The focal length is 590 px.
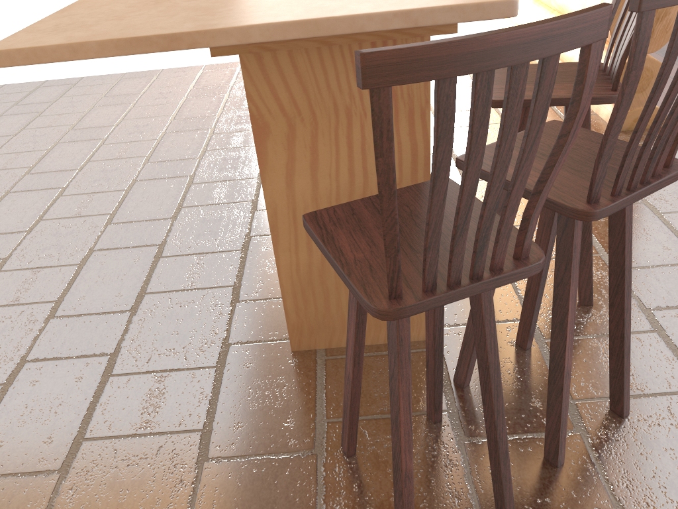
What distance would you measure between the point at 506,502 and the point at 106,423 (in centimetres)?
134

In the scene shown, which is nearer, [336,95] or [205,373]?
[336,95]

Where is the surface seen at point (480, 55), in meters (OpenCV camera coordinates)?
(0.19, -0.27, 0.79)

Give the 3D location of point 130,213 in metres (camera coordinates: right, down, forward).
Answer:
(-1.19, -0.23, 3.34)

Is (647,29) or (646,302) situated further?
(646,302)

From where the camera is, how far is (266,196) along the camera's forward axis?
189 centimetres

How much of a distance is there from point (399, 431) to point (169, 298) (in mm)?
1589

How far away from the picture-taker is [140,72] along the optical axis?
19.5 ft

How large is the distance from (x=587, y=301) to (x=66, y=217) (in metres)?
2.78

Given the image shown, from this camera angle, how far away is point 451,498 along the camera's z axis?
5.49ft

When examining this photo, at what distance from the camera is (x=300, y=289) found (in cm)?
209

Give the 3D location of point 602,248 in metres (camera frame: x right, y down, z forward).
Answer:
(1.19, -0.03, 2.64)

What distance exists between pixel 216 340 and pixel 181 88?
3.65m

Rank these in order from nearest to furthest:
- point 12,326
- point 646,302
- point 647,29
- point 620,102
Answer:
point 647,29 < point 620,102 < point 646,302 < point 12,326

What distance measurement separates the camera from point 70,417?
2.07 m

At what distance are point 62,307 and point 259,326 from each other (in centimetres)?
95

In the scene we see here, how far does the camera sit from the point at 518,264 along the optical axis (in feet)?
3.72

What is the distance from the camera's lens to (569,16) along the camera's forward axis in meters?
0.82

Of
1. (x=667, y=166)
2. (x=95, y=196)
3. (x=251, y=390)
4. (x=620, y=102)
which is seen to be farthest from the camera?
(x=95, y=196)

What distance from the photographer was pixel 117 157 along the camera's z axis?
4078mm

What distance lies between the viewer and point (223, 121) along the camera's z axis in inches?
177

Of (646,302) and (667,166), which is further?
(646,302)

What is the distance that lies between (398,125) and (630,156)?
2.30 ft
